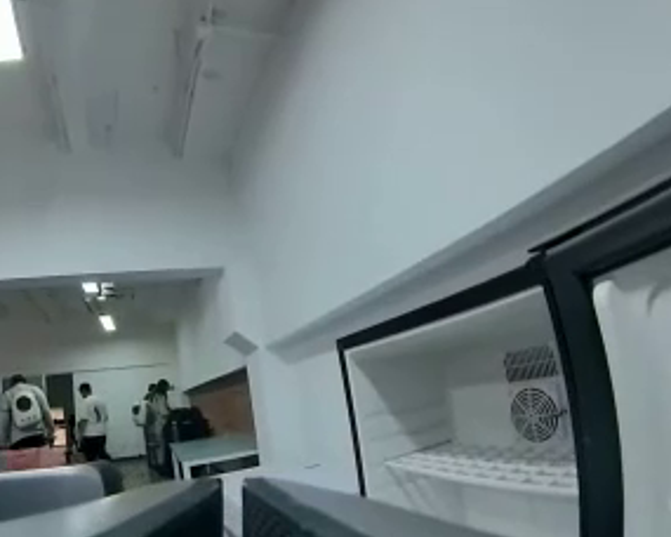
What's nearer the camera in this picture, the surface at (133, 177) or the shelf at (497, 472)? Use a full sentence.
Of the two, the surface at (133, 177) and the shelf at (497, 472), the one nearest the camera is the shelf at (497, 472).
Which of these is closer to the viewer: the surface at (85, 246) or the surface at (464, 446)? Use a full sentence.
Of the surface at (464, 446) and the surface at (85, 246), the one nearer the lens is the surface at (464, 446).
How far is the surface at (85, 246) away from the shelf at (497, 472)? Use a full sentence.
distance from the surface at (85, 246) to the shelf at (497, 472) is roughly 263 cm
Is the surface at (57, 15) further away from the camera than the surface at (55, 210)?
no
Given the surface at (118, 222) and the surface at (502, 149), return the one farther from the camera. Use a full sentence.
Ranking the surface at (118, 222) and the surface at (502, 149) by depth, the farther comes out as the surface at (118, 222).
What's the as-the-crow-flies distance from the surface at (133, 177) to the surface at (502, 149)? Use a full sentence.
The actual distance between the surface at (133, 177) and the surface at (502, 149) is close to 256 cm.
